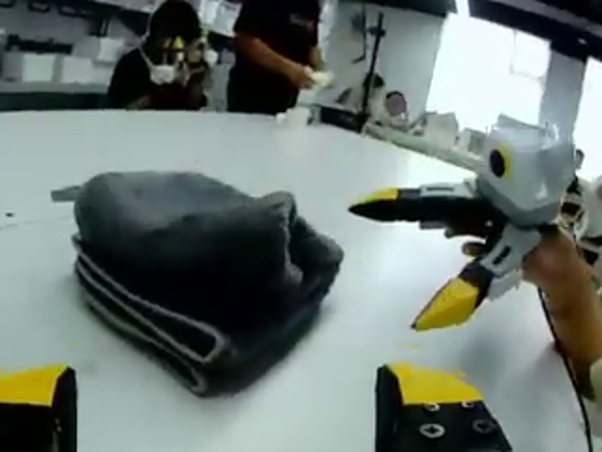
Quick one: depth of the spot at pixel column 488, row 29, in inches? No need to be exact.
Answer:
195 inches.
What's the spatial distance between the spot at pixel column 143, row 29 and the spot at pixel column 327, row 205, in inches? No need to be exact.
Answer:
115 inches.
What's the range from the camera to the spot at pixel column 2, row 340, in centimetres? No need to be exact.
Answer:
20 centimetres.
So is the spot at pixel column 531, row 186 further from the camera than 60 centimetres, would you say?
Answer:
Nope.
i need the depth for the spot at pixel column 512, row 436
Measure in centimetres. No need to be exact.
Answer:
24 centimetres.
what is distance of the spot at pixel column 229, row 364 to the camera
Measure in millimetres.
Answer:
223 millimetres.
